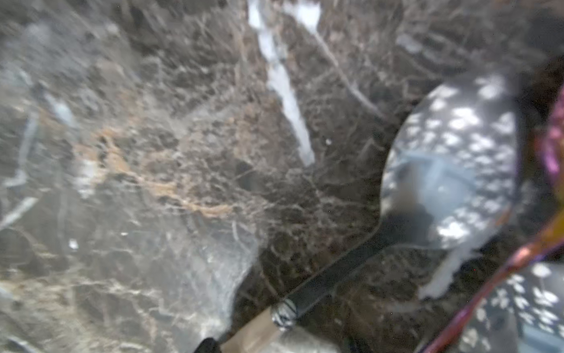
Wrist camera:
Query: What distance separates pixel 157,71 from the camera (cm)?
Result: 9.7cm
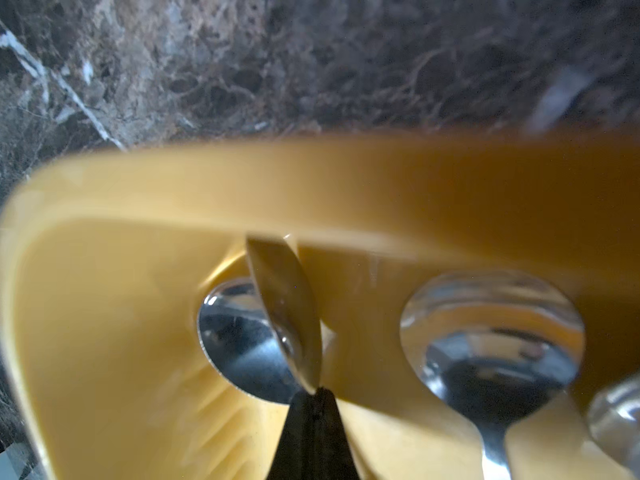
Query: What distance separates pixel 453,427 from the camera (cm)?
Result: 8.4cm
